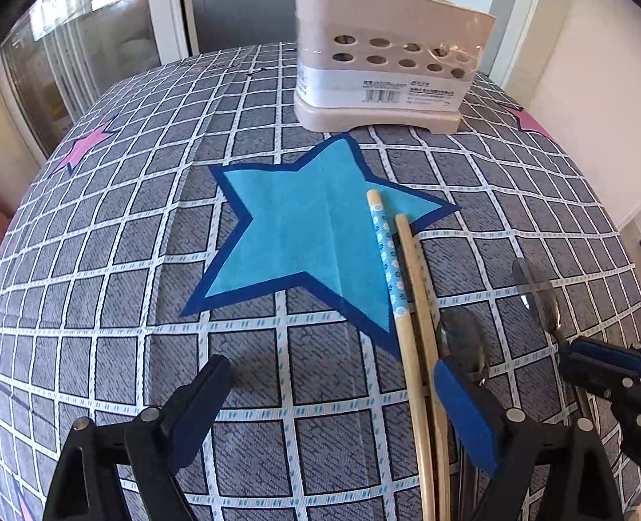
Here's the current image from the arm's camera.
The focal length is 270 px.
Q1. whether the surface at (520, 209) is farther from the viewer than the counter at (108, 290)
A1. Yes

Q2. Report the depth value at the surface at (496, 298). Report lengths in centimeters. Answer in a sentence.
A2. The estimated depth of the surface at (496, 298) from the camera is 13.4 cm.

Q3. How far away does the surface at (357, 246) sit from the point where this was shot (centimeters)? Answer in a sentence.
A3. The surface at (357, 246) sits 15.0 cm from the camera.

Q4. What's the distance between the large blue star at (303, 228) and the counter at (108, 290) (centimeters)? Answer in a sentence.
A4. Measured point to point, the large blue star at (303, 228) and the counter at (108, 290) are 13.0 cm apart.

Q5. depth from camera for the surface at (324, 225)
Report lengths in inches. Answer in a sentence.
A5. From the viewpoint of this photo, the surface at (324, 225) is 6.2 in away.

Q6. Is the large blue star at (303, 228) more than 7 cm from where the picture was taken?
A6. Yes

